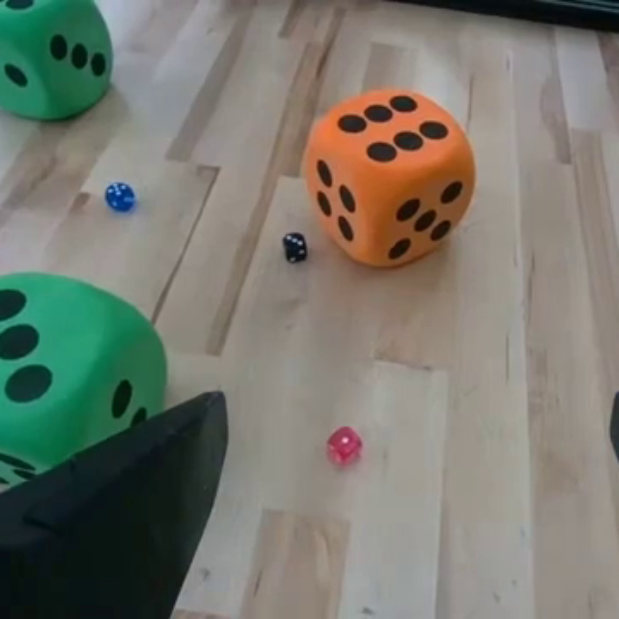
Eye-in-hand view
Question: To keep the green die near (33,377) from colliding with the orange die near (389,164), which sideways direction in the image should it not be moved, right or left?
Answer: right

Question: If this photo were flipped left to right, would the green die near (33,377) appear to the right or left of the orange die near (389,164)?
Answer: right

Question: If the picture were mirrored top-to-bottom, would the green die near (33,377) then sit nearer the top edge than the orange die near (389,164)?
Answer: yes

